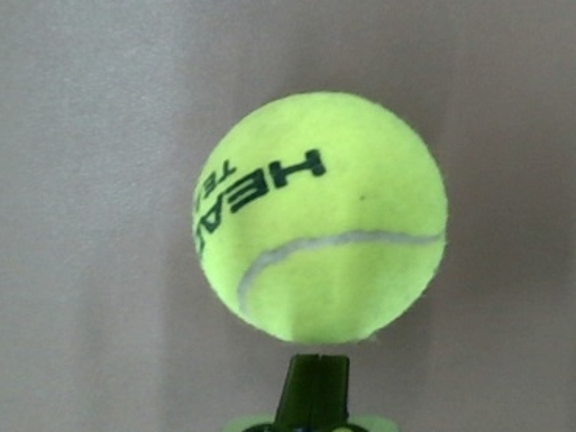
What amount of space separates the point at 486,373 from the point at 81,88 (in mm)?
159

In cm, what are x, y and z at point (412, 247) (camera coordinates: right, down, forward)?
(3.0, 0.7, 14.4)

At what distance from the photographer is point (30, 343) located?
198 millimetres

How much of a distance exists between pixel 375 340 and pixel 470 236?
46mm

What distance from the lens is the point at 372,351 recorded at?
201mm

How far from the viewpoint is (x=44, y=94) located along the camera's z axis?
0.184 m

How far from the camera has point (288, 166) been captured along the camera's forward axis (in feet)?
0.459

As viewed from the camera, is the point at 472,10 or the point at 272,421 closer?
the point at 272,421

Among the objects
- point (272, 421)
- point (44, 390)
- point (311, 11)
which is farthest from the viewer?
point (44, 390)

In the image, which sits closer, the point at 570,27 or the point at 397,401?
the point at 570,27

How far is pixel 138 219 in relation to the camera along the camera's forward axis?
0.192 metres

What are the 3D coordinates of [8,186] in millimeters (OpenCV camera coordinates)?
(-82, -9, 189)

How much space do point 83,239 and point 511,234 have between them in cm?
13.5

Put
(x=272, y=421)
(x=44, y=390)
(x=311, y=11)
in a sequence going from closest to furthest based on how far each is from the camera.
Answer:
(x=272, y=421)
(x=311, y=11)
(x=44, y=390)

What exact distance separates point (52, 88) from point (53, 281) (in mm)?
59

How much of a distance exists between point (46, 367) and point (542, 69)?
0.599 ft

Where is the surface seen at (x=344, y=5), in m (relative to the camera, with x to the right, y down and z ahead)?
(0.017, -0.065, 0.181)

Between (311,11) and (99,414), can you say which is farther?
(99,414)

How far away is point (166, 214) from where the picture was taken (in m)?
0.192

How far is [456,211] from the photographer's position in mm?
193

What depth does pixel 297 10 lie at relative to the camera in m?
0.181

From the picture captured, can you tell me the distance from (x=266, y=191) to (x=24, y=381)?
0.368 ft

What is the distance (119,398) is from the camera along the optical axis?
7.96 inches
